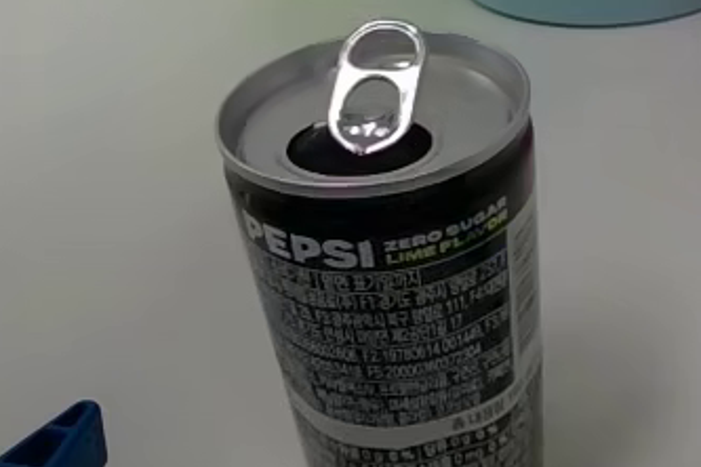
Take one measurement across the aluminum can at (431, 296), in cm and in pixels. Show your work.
Real size ≈ 4.9 cm
Endpoints: (269, 335), (537, 271)
Size in pixels = √((537 − 269)² + (335 − 271)²) = 276 px
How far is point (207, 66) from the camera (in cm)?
40.4
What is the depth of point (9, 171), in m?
0.339
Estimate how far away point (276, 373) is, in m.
0.228
